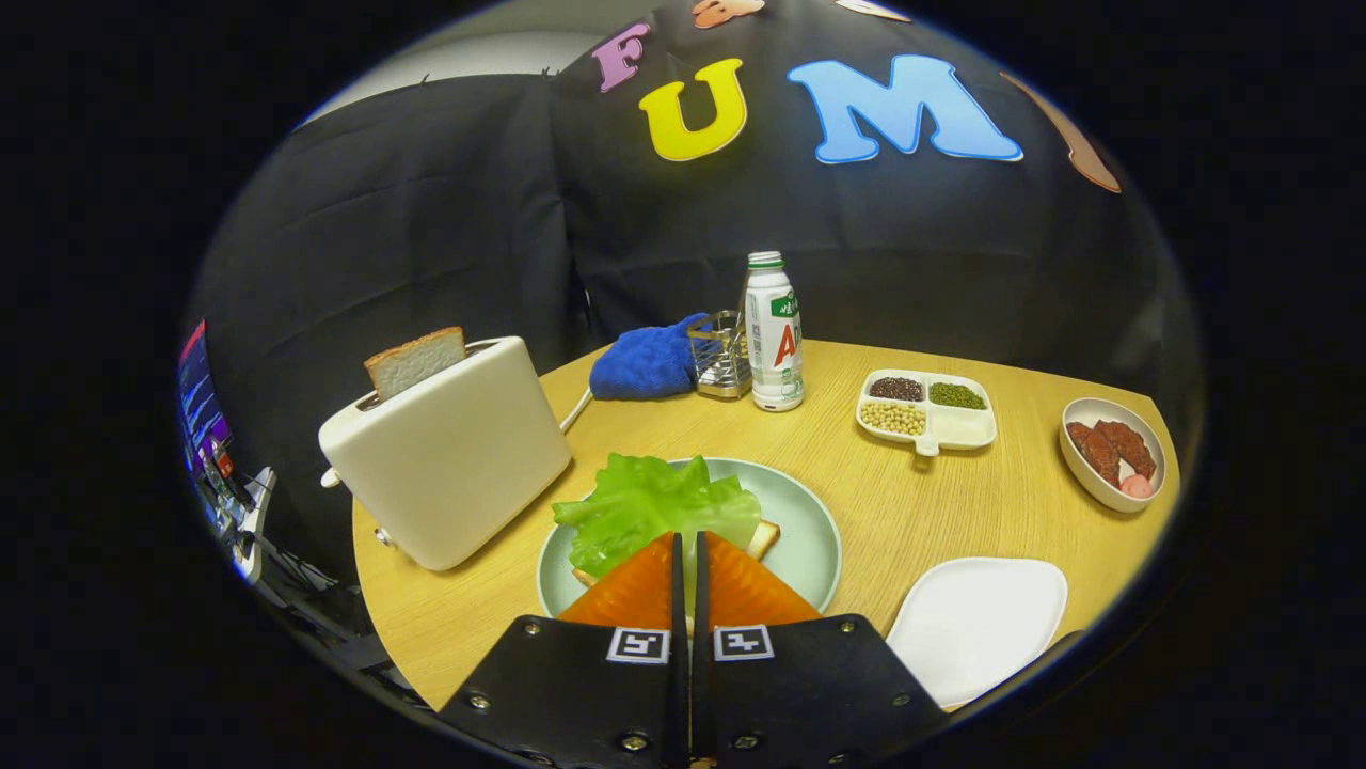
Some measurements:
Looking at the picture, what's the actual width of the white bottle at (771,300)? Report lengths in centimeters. 5.9 cm
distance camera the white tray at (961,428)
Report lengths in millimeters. 282 mm
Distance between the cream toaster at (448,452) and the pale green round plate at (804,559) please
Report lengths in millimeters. 273 mm
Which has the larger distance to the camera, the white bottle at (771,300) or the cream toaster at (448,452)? the white bottle
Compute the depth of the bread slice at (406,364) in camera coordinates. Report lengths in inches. 8.4 in
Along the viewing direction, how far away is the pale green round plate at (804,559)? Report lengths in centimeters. 20.1 cm
